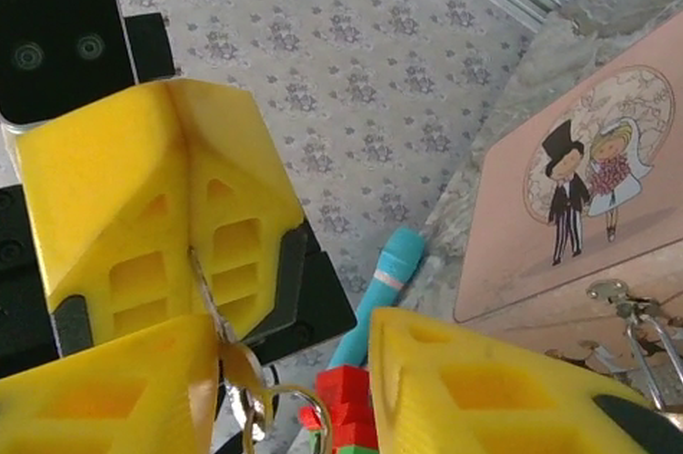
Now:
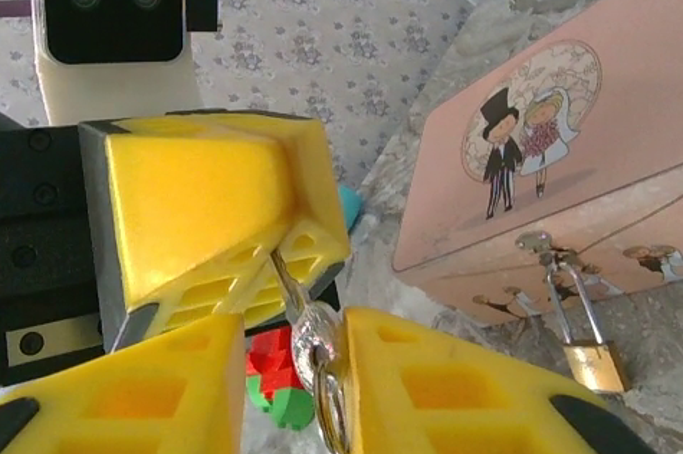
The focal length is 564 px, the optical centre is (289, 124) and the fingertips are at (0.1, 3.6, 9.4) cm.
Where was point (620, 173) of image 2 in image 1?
out of view
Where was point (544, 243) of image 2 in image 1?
[620, 292]
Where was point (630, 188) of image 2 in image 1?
out of view
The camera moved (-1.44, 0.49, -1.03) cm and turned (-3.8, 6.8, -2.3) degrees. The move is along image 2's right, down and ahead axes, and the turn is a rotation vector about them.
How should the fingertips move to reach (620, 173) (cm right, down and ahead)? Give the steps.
In image 1: out of view, so can't triangulate
Depth by eye ~ 28.2 cm
Right of the camera ~ 16.8 cm
Down from the camera ~ 2.5 cm
Offset = (right, down, depth) - fingertips = (16.8, 2.5, 28.2) - (0.1, 3.6, 9.4) = (16.7, -1.1, 18.8) cm
Would closing now pinch that exact spot? no
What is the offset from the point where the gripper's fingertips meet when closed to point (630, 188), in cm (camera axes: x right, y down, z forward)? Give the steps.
In image 1: out of view, so can't triangulate
Depth by eye ~ 27.3 cm
Right of the camera ~ 16.7 cm
Down from the camera ~ 3.2 cm
Offset = (right, down, depth) - fingertips = (16.7, 3.2, 27.3) - (0.1, 3.6, 9.4) = (16.6, -0.4, 17.9) cm
Would closing now pinch that exact spot? no
